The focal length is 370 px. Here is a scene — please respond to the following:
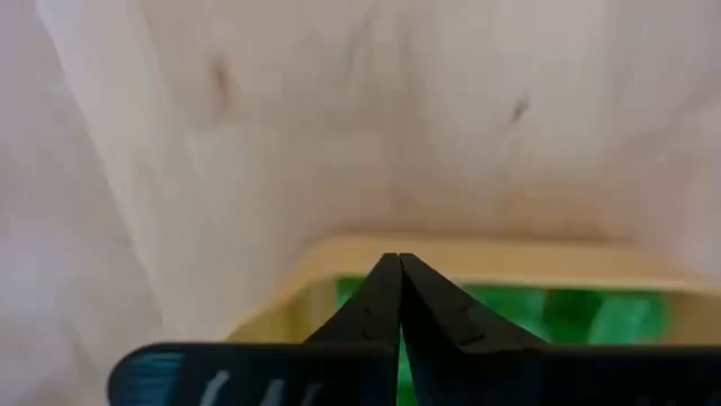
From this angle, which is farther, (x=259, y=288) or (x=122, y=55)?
(x=259, y=288)

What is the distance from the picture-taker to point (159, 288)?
0.622ft

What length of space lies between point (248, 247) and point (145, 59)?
0.299ft

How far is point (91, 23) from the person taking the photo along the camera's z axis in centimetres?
14.4

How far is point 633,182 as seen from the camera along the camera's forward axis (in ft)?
0.492

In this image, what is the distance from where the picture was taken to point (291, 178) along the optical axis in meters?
0.162

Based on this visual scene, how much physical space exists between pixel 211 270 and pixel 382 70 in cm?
12.6

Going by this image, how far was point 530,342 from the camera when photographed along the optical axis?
58 mm

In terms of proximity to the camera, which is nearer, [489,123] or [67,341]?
[489,123]

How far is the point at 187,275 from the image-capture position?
185mm

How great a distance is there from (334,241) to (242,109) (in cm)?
7.0

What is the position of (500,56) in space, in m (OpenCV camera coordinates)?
(0.052, -0.056, 0.137)

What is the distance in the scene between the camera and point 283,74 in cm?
14.6

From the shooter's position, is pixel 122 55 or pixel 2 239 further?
pixel 2 239

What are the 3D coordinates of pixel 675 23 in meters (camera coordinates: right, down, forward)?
(0.111, -0.065, 0.129)

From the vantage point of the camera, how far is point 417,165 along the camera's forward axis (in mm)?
155

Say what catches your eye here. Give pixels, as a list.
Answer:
- green blocks (563,311)

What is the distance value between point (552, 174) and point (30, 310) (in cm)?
28.0
